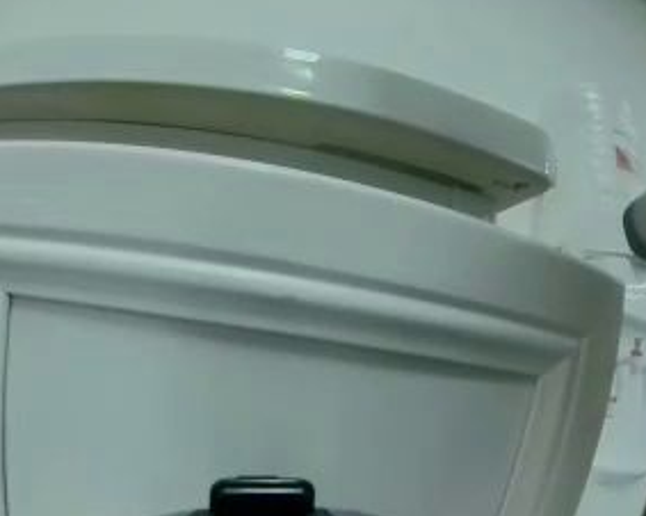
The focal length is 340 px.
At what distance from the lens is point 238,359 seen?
0.377ft

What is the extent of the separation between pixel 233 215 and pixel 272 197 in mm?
15

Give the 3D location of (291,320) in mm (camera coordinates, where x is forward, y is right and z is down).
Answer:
(119, -11, 22)

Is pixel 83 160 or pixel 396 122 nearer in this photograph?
pixel 83 160

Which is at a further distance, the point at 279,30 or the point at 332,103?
the point at 279,30

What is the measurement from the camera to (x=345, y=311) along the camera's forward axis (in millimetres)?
123

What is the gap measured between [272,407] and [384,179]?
0.23 meters

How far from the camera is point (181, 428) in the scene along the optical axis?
0.10 m

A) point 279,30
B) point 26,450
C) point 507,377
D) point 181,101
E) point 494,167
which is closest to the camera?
point 26,450

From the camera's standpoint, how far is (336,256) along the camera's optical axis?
0.12 meters

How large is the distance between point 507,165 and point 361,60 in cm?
69.8

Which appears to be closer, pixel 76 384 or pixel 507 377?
pixel 76 384

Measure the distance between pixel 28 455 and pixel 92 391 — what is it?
0.04m

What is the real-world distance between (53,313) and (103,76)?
0.19 meters

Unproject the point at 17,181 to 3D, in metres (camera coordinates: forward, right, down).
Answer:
(0.098, -0.109, -0.034)

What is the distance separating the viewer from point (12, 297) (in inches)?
3.88

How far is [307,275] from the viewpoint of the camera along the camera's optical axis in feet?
0.39

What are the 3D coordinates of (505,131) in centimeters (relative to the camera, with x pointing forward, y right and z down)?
(27.1, 14.6, -10.4)

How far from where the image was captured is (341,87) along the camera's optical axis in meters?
0.24

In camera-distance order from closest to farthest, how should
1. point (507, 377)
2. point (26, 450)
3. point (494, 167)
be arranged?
point (26, 450) → point (507, 377) → point (494, 167)

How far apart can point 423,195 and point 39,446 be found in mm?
314

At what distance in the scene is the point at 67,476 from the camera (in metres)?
0.09

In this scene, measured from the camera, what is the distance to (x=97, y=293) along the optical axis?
103 millimetres
